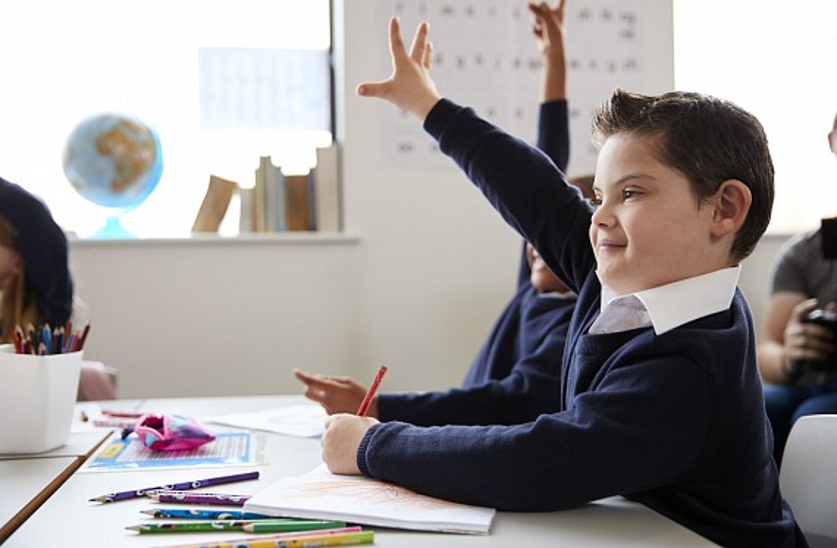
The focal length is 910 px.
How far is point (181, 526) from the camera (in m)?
0.799
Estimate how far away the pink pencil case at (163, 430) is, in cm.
123.5
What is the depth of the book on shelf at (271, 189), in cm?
299.8
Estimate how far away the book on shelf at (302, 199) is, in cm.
303.1
